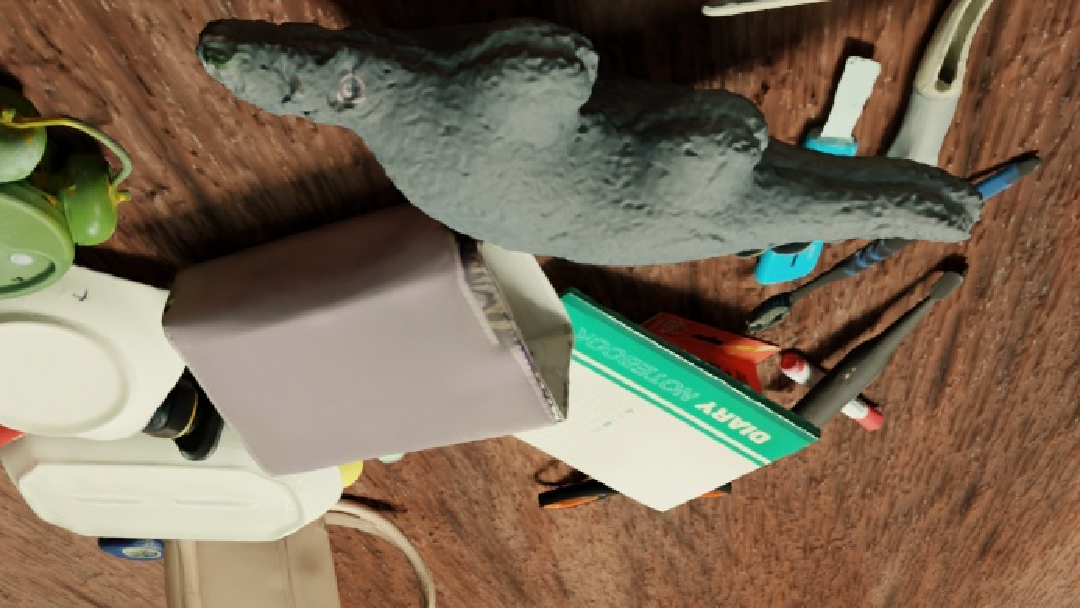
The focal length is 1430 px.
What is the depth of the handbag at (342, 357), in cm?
82.5
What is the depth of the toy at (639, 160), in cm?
65.2
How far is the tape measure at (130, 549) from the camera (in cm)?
129.0
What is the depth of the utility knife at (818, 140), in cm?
76.1
